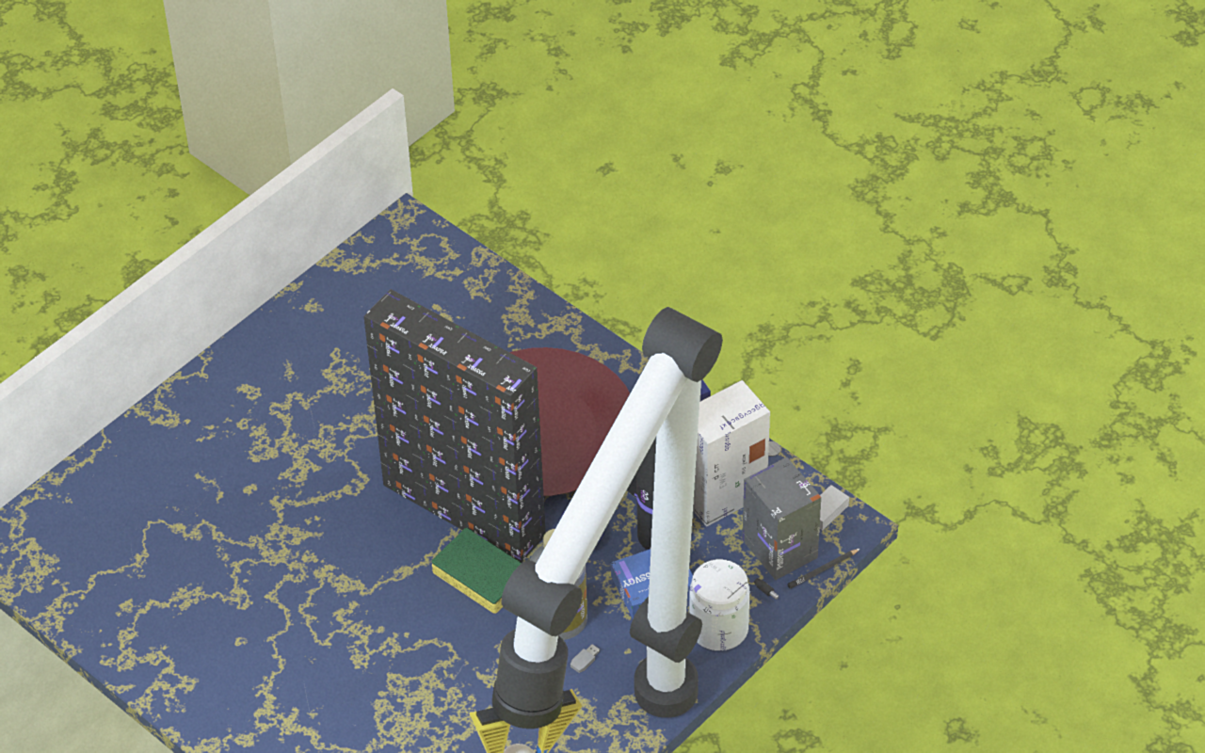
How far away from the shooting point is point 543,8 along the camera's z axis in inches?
218.63

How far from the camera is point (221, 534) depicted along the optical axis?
3777 millimetres

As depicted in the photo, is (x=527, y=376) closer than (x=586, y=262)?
Yes

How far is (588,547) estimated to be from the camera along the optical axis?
10.339 feet

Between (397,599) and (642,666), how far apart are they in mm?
323

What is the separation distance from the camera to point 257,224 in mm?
3913

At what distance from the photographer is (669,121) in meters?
5.364

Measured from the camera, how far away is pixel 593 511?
3.144m

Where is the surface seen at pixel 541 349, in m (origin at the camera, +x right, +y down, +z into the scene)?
(-0.078, -0.034, 3.933)

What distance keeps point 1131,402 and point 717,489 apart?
140.8cm

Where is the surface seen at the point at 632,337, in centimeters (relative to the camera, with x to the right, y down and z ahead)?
(4.9, -6.4, 504.6)

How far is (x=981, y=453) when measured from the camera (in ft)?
16.003

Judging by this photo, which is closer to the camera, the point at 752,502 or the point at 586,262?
the point at 752,502

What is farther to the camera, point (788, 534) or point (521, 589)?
point (788, 534)

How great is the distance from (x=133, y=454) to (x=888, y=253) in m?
1.708

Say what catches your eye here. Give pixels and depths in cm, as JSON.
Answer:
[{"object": "pencil", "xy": [821, 568], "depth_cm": 371.8}, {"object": "plug", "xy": [765, 587], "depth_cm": 369.7}]

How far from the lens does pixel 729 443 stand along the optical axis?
367.2 centimetres

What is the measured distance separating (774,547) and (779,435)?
1.243m
